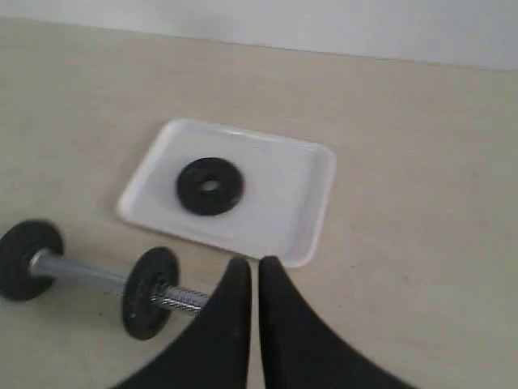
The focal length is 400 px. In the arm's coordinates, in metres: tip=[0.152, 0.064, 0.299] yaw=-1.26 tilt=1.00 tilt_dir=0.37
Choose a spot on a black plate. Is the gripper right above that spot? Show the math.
Black plate: pixel (210, 185)
Spot straight below the gripper: below the picture
Offset right in the picture ≈ -0.085 m
Offset up in the picture ≈ 0.270 m
Picture right, in the arm's axes = (cos(yaw), sin(yaw)) = (cos(-1.26), sin(-1.26)) = (0.306, -0.952)
Picture up, in the arm's axes = (-sin(yaw), cos(yaw)) = (0.952, 0.306)
Move = offset right × picture right + offset up × picture up = -0.085 × (0.306, -0.952) + 0.270 × (0.952, 0.306) = (0.231, 0.164) m
New position = tip + move = (0.152, 0.064) + (0.231, 0.164) = (0.383, 0.228) m
Distance to move = √(0.231² + 0.164²) = 0.283 m
Lined up (within 0.02 m)? 0.283 ≥ 0.02, so no
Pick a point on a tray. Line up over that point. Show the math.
Tray: pixel (284, 203)
Spot straight below the gripper: below the picture
Offset right in the picture ≈ 0.014 m
Offset up in the picture ≈ 0.238 m
Picture right, in the arm's axes = (cos(yaw), sin(yaw)) = (cos(-1.26), sin(-1.26)) = (0.306, -0.952)
Picture up, in the arm's axes = (-sin(yaw), cos(yaw)) = (0.952, 0.306)
Move = offset right × picture right + offset up × picture up = 0.014 × (0.306, -0.952) + 0.238 × (0.952, 0.306) = (0.231, 0.059) m
New position = tip + move = (0.152, 0.064) + (0.231, 0.059) = (0.383, 0.123) m
Distance to move = √(0.231² + 0.059²) = 0.238 m
Lined up already (within 0.02 m)? 0.238 ≥ 0.02, so no
